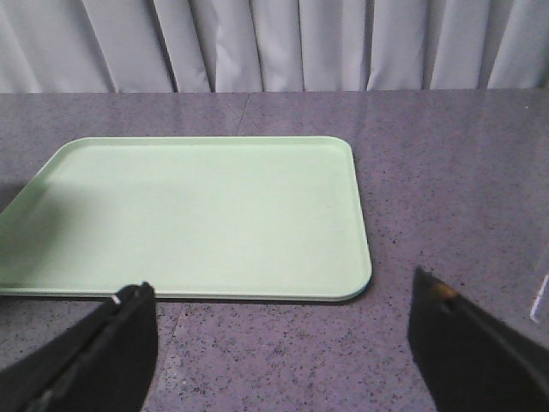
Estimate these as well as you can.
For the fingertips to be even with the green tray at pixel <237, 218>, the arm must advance 0.305 m.
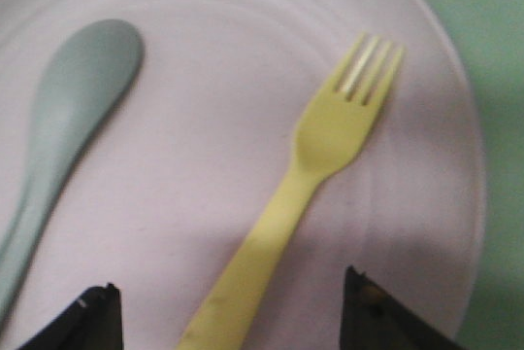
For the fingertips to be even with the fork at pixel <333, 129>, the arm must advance 0.077 m.
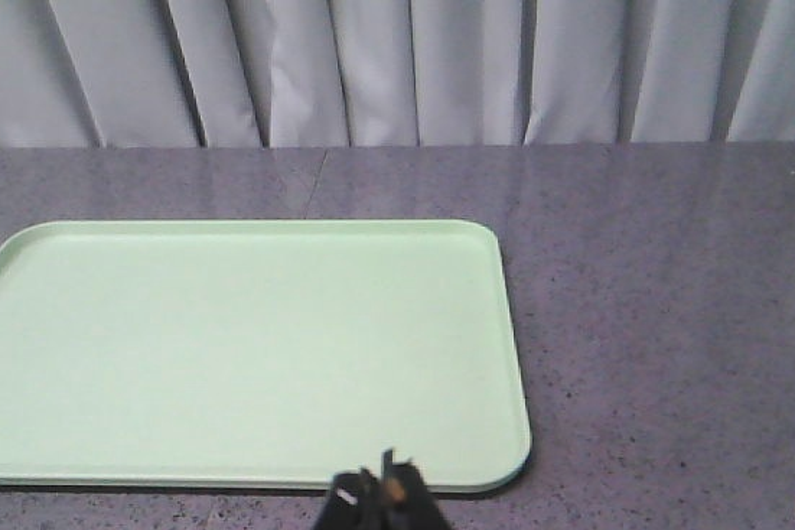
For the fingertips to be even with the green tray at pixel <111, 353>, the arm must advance 0.318 m.
